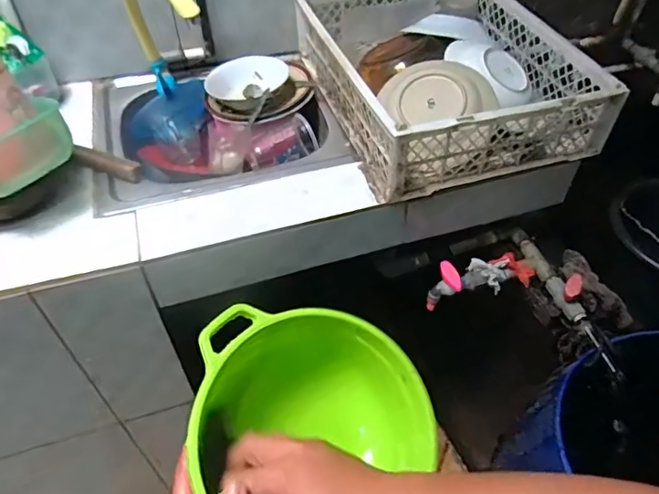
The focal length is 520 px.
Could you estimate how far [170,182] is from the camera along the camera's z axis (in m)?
0.869

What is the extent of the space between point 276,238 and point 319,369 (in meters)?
0.319

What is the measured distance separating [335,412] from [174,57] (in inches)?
31.71

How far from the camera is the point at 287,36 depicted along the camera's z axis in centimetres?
109.4

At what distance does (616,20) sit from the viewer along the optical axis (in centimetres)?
131.7

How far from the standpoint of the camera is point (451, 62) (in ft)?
2.869

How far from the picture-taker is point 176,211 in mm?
789

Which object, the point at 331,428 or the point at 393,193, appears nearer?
the point at 331,428

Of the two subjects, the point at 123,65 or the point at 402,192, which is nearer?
the point at 402,192

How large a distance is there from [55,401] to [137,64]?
62.1cm

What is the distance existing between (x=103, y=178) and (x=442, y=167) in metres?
0.540

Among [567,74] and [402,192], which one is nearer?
[402,192]

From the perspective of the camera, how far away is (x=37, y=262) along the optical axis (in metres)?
0.738

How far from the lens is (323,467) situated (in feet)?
1.293

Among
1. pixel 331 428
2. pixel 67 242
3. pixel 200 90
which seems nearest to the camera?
pixel 331 428

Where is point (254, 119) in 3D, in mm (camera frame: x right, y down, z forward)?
(-134, -230, 932)

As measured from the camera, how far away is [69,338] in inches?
31.47

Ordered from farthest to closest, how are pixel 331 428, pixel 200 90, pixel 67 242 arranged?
pixel 200 90 → pixel 67 242 → pixel 331 428

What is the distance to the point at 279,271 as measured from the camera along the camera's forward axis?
0.834m

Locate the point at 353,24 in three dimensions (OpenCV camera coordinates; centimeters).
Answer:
(5.2, -47.6, 108.7)

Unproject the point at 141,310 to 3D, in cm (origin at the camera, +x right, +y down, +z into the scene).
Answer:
(-28.2, 9.5, 79.9)

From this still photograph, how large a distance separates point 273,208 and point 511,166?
40.4cm

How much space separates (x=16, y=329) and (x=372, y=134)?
0.588 meters
